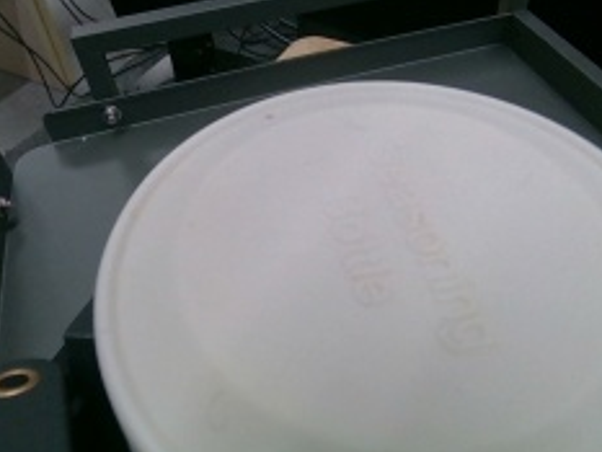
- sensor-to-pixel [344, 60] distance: 0.32 meters
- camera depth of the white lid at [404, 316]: 0.07 meters
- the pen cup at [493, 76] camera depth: not in the image
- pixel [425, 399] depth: 0.06 meters
